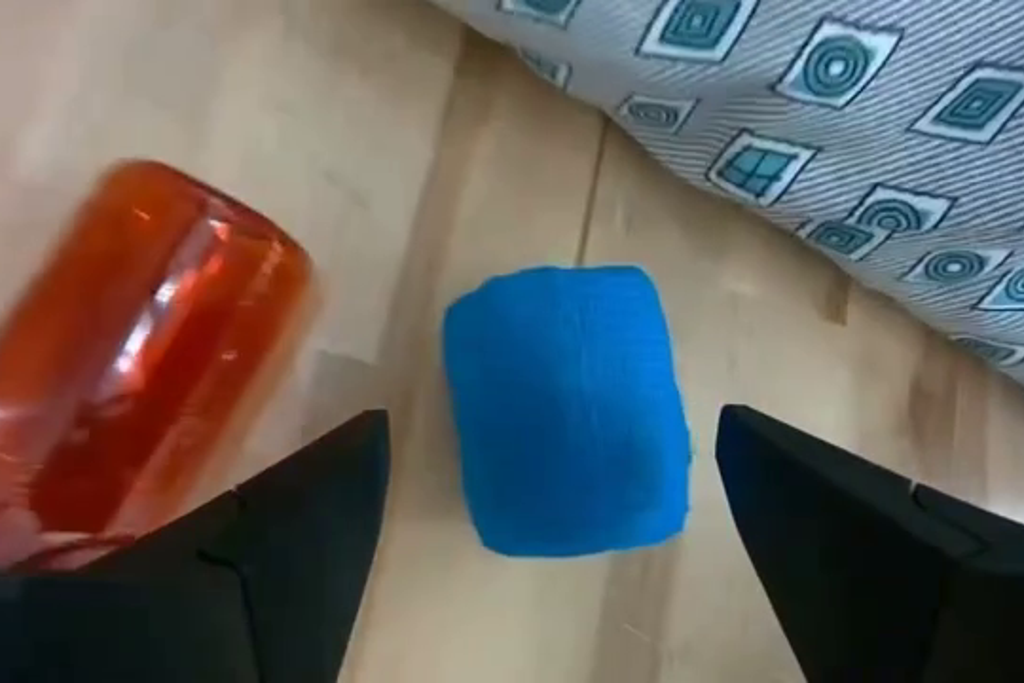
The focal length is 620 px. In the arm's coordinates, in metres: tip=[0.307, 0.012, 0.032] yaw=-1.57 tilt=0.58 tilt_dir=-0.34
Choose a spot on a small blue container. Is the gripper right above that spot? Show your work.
Small blue container: pixel (567, 410)
Spot straight below the gripper: (563, 444)
Gap right in the image ≈ 0.000 m
Gap up in the image ≈ 0.006 m
Image right, in the arm's axes = (cos(yaw), sin(yaw)) = (cos(-1.57), sin(-1.57)) = (0.001, -1.000)
Image up, in the arm's axes = (-sin(yaw), cos(yaw)) = (1.000, 0.001)
Move = gap right × image right + gap up × image up = 0.000 × (0.001, -1.000) + 0.006 × (1.000, 0.001) = (0.006, 0.000) m
Goal = tip + move = (0.307, 0.012) + (0.006, 0.000) = (0.313, 0.012) m
Length of the move = √(0.006² + 0.000²) = 0.006 m
Lined up (within 0.02 m)? 0.006 < 0.02, so yes
